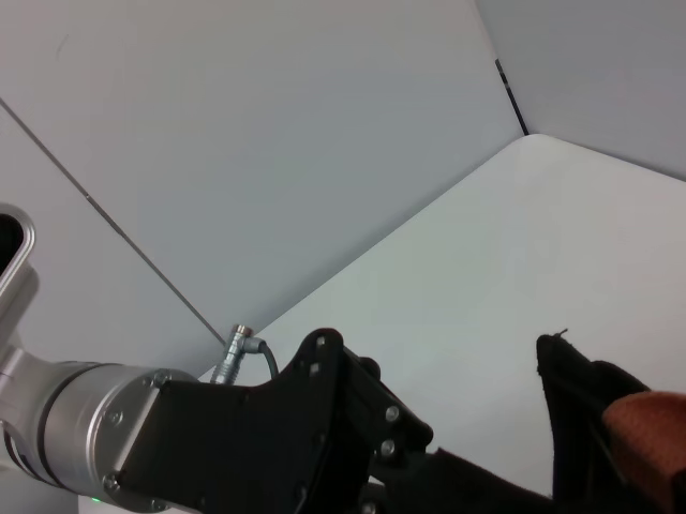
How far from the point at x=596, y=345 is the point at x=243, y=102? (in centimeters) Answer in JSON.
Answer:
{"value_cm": 37.5}
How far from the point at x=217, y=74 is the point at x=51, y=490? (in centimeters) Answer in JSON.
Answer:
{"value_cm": 47.5}
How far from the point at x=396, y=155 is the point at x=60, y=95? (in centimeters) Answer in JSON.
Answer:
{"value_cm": 32.5}
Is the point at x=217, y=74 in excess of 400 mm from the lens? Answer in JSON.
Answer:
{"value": true}
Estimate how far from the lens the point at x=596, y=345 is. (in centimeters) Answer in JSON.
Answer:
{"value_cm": 46.0}
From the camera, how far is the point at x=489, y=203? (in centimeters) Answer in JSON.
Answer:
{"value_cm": 65.0}
